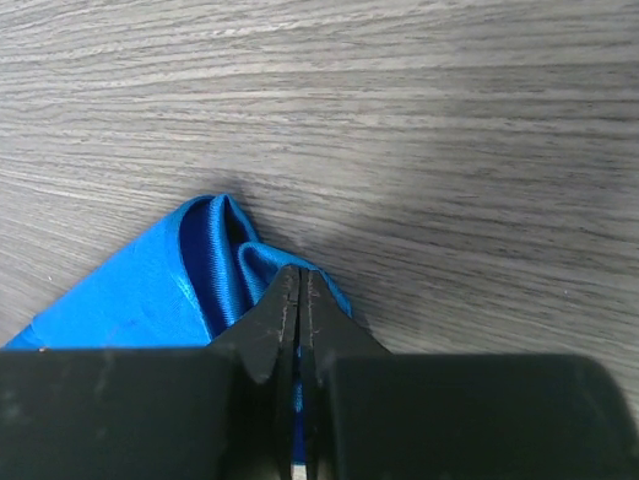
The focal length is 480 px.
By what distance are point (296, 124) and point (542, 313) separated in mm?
81

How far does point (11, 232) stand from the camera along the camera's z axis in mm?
274

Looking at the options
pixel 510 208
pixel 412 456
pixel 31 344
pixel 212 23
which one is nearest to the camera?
pixel 412 456

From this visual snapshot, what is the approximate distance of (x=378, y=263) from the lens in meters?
0.138

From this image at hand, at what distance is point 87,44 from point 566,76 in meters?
0.166

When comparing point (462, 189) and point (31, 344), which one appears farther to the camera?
point (31, 344)

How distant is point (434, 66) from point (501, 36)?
1.5cm

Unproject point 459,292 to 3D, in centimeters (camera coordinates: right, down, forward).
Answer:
(3.6, 1.4, 12.6)

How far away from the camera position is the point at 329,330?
93 mm

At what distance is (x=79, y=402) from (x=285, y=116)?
0.115 meters

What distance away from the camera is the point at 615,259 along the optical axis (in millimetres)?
103

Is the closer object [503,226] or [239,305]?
[503,226]

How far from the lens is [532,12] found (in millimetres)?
95

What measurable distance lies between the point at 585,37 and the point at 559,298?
0.187 feet

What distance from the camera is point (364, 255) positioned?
5.48 inches

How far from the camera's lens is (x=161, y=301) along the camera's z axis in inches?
6.55

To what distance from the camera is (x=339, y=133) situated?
130 millimetres

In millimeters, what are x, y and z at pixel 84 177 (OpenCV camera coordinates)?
(-105, -28, 210)

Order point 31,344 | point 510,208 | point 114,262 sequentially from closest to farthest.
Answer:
point 510,208, point 114,262, point 31,344

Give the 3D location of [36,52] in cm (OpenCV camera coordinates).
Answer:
(-12.2, -8.0, 19.9)

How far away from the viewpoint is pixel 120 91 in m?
0.175

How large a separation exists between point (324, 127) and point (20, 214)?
0.211 m
